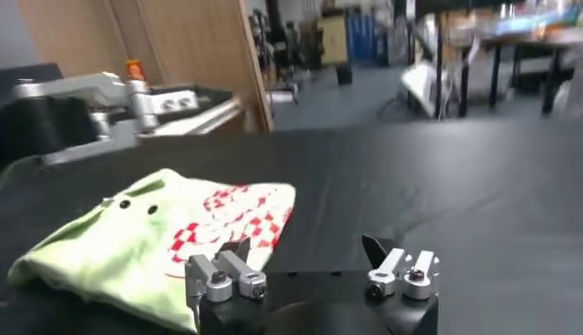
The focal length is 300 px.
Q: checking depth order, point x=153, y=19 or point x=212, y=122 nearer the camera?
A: point x=212, y=122
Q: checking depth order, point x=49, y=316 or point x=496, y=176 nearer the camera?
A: point x=49, y=316
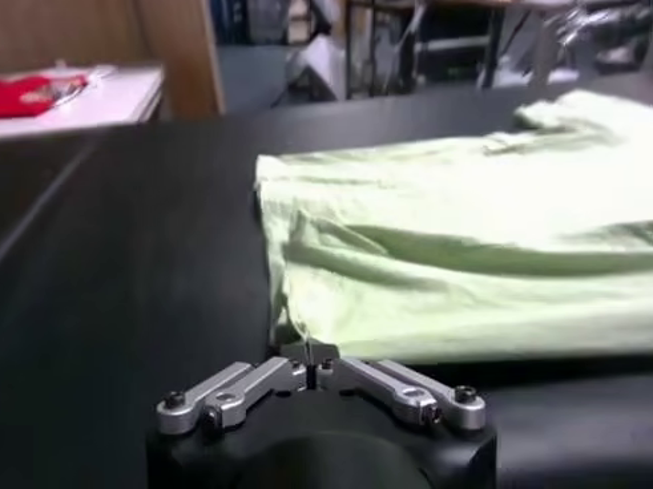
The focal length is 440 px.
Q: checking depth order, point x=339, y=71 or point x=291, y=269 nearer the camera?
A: point x=291, y=269
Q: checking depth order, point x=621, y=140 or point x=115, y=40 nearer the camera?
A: point x=621, y=140
